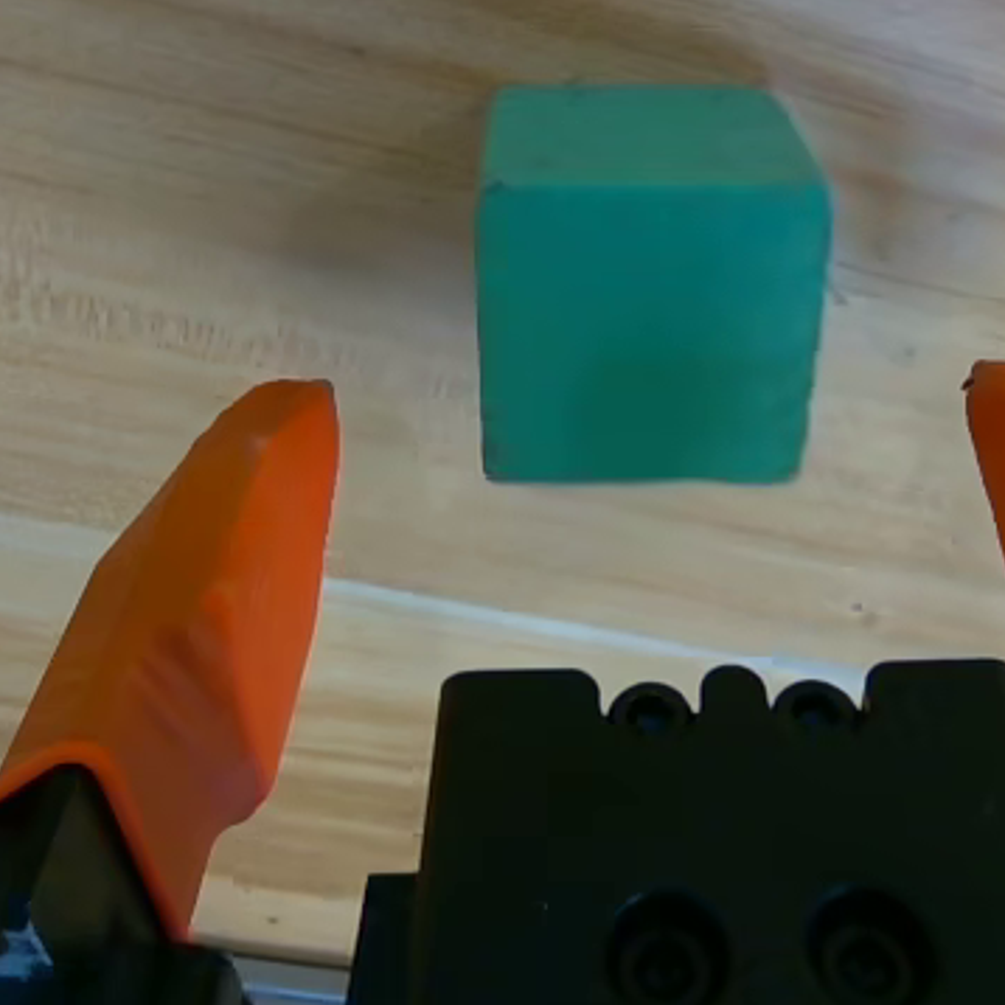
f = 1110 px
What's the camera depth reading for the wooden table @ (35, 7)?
Approximately 149 mm
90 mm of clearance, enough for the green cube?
Yes
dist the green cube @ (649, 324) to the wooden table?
Approximately 95 mm
